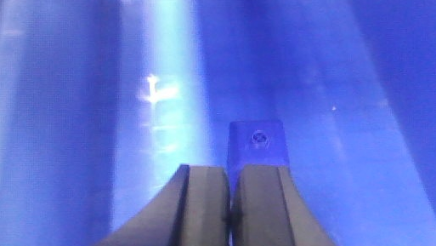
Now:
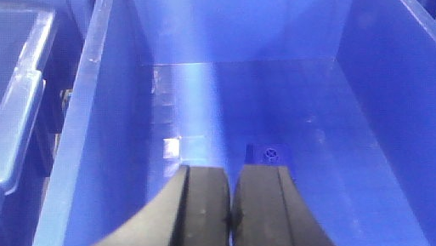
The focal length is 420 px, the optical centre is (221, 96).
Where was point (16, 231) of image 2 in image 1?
out of view
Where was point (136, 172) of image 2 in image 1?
[101, 145]
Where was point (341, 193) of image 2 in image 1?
[341, 166]
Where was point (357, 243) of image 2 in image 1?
[358, 228]
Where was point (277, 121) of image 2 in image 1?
[269, 73]
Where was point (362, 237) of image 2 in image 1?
[364, 221]
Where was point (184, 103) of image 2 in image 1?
[158, 52]
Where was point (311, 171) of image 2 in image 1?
[308, 138]
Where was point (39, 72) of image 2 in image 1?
out of view
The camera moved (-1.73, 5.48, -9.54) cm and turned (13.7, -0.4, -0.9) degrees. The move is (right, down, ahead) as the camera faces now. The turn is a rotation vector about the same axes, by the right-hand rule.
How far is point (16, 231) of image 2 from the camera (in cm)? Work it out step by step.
Same point in image 1: out of view, so can't triangulate
Depth by eye ~ 30.1 cm
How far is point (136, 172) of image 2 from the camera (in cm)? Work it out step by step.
Same point in image 1: (101, 145)
Lens distortion: small
Corrected for the turn = (101, 145) rotated by (-13.7, 0.4, 0.9) degrees = (96, 250)
Shift in y = 250 - 172 = 78 px
Pixels from centre = 250 - 96 = 154 px
Depth = (focal length * move down - pixels from centre * move ahead) / shift = (420 * 5.48 - 154 * (-9.54)) / 78 = (2301.6 - (-1469.16)) / 78 = 3770.76 / 78 = 48.3 cm
